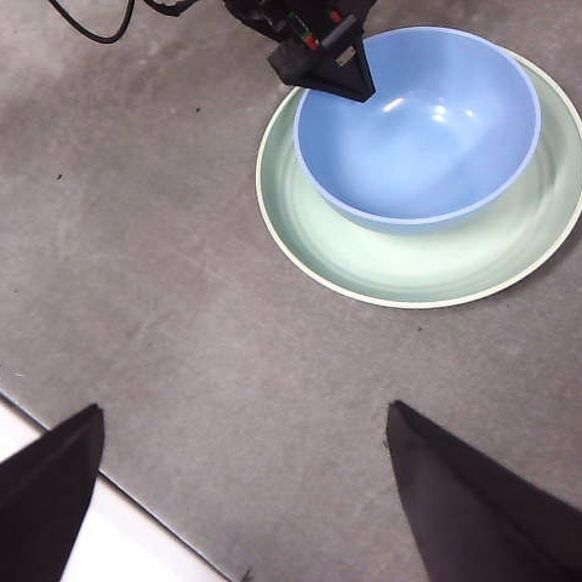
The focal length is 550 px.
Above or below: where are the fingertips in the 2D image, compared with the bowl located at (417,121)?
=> The fingertips appear below the bowl located at (417,121) in the 2D image.
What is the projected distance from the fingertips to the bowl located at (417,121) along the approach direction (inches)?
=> Approx. 11.6 inches.
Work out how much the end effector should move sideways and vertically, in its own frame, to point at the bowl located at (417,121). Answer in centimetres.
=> Move 12.0 centimetres right and 4.3 centimetres up.
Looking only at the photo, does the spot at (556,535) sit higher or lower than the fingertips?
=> In the photo, the spot at (556,535) appears lower than the fingertips.
